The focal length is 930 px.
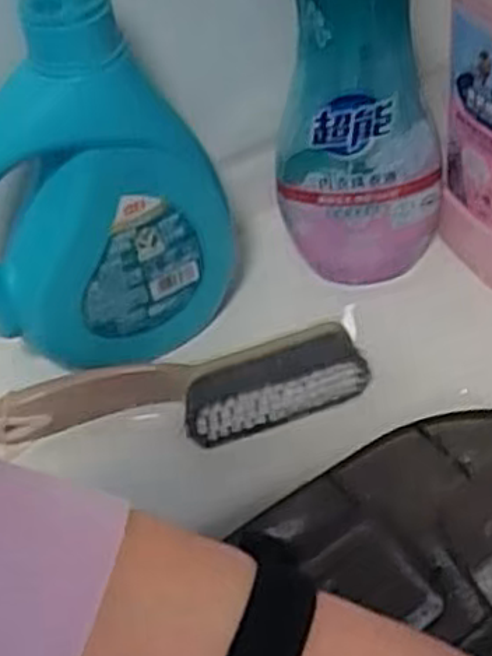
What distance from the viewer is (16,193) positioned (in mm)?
485

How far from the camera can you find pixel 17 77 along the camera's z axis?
1.519ft

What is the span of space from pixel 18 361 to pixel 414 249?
26.1cm

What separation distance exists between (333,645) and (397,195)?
340mm

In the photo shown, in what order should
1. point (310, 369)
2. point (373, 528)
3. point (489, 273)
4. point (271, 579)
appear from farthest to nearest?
1. point (489, 273)
2. point (310, 369)
3. point (373, 528)
4. point (271, 579)

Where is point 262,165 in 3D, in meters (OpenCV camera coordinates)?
(0.012, -0.111, 0.640)

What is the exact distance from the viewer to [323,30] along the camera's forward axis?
1.635 feet

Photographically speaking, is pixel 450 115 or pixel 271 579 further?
pixel 450 115

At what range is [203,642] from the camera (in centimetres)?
26.7

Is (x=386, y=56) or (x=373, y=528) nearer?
(x=373, y=528)

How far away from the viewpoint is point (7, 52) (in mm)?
466

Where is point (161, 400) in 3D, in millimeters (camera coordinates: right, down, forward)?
(-49, 43, 551)

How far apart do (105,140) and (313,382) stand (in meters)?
0.17

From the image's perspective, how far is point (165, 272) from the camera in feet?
1.78

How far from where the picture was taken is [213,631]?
10.57 inches

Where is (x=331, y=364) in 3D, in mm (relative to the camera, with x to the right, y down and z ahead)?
(48, 20, 520)

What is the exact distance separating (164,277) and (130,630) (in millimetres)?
301

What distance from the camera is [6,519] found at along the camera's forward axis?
25.6 centimetres

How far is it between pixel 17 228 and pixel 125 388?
0.355ft

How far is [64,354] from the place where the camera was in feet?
1.81

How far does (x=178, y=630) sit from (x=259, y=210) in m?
0.44

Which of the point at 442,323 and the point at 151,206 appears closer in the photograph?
the point at 151,206

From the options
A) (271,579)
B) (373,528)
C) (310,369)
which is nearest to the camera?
(271,579)
